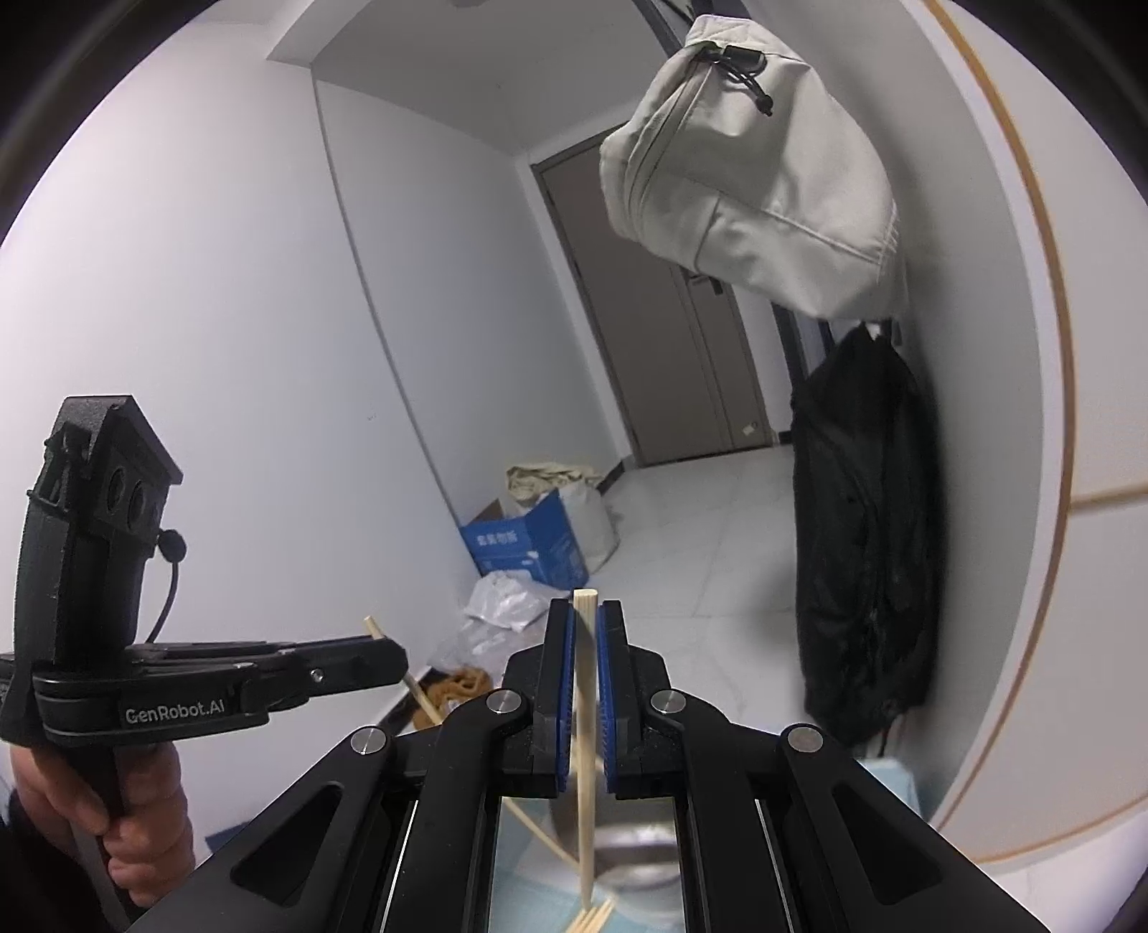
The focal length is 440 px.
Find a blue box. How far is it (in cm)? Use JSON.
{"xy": [536, 542], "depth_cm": 140.5}
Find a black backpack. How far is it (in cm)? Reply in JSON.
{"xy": [867, 490], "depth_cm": 30.4}
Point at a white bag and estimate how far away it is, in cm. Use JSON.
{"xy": [779, 205], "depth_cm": 23.4}
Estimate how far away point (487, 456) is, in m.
1.688
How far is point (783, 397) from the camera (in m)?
2.191
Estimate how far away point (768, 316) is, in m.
2.027
